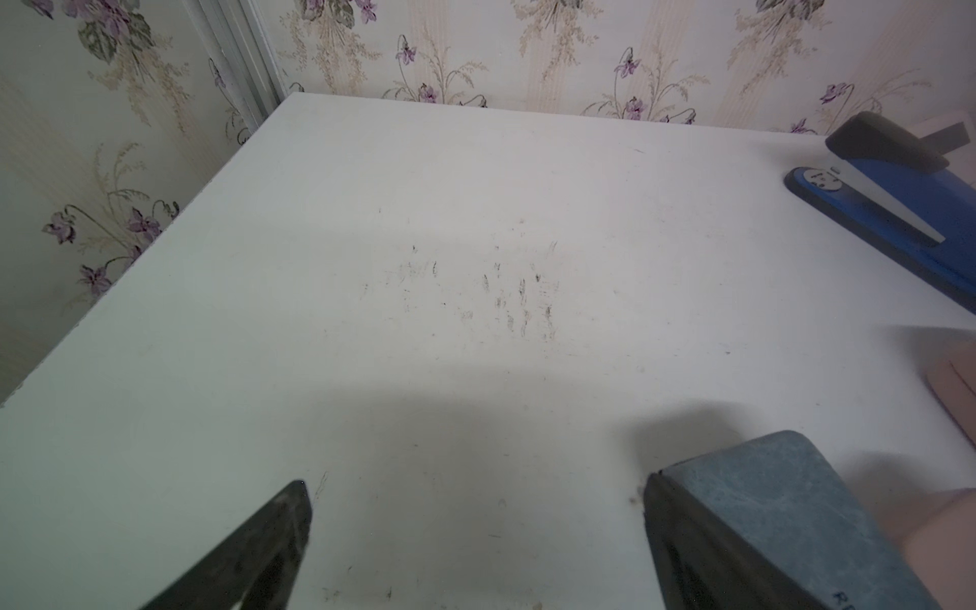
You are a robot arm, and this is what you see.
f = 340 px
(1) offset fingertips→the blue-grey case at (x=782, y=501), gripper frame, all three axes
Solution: 11.7 cm right, 3.8 cm down and 2.4 cm forward from the fingertips.
